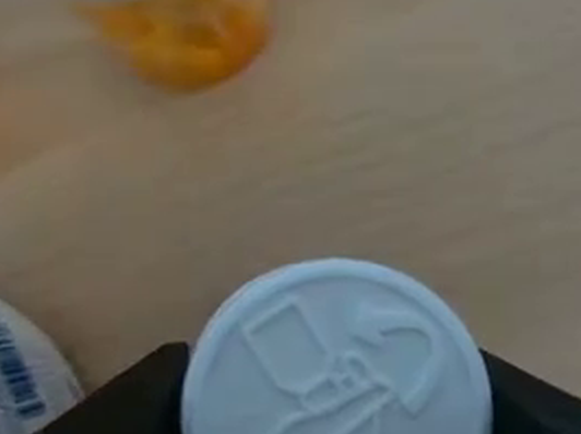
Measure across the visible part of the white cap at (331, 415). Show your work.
Physical size ≈ 3.7 cm
Edges: (182, 415), (490, 415)
Size in the image = 490 − 182 = 308 px
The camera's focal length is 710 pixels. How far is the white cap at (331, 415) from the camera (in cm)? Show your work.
Depth = focal length × physical size / size in the image = 710 × 3.7 / 308 = 8.5 cm
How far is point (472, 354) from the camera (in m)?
0.086
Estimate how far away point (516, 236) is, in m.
0.161
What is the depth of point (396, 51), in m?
0.166
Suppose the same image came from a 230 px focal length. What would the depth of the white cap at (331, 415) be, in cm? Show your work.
Depth = focal length × physical size / size in the image = 230 × 3.7 / 308 = 2.8 cm
